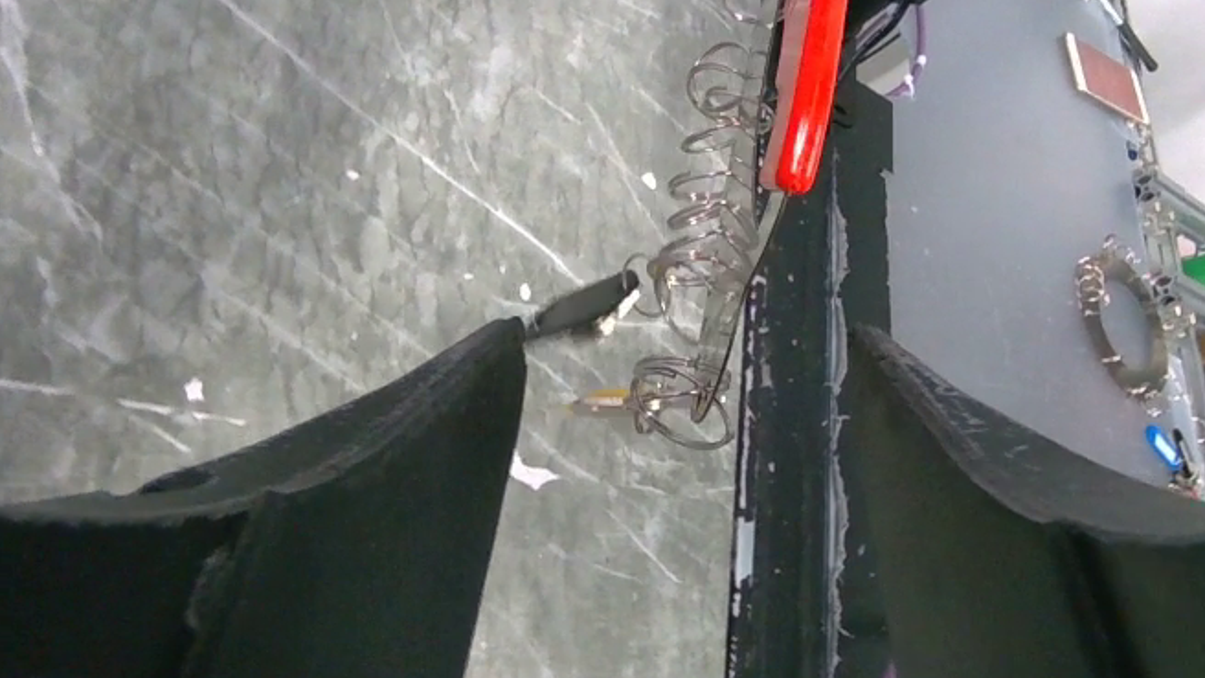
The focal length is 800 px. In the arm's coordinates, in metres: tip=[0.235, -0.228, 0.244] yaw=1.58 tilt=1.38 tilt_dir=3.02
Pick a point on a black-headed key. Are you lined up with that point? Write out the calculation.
Black-headed key: pixel (586, 307)
Where the gripper would land if lowered vertically: (386, 491)
Gap right in the picture ≈ 0.081 m
Gap up in the picture ≈ 0.098 m
Picture right, in the arm's axes = (cos(yaw), sin(yaw)) = (cos(1.58), sin(1.58)) = (-0.009, 1.000)
Picture up, in the arm's axes = (-sin(yaw), cos(yaw)) = (-1.000, -0.009)
Move = gap right * picture right + gap up * picture up = 0.081 * (-0.009, 1.000) + 0.098 * (-1.000, -0.009) = (-0.099, 0.080) m
Goal = tip + move = (0.235, -0.228) + (-0.099, 0.080) = (0.136, -0.148) m
Length of the move = sqrt((-0.099)^2 + 0.080^2) = 0.127 m
Lined up (within 0.02 m)? 0.127 >= 0.02, so no
